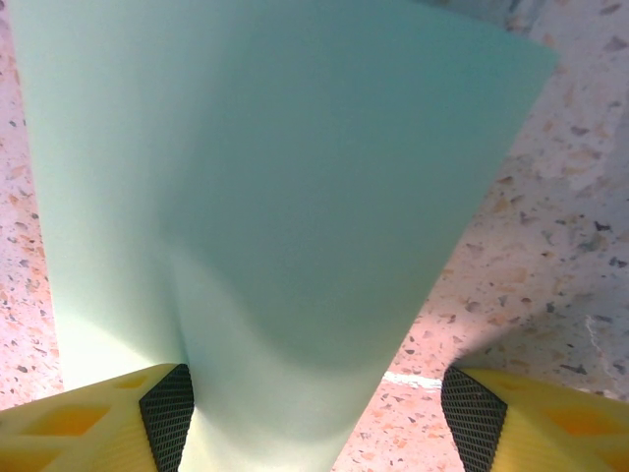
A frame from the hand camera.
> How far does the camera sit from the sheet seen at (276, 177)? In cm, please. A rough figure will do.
7 centimetres.
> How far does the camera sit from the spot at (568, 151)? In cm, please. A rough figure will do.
6 centimetres.
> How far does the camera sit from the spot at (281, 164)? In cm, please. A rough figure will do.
7 centimetres.
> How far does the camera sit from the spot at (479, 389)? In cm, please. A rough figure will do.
8 centimetres.
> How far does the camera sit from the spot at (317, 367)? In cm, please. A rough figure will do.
9 centimetres.
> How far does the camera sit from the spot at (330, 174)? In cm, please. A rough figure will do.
7 centimetres.
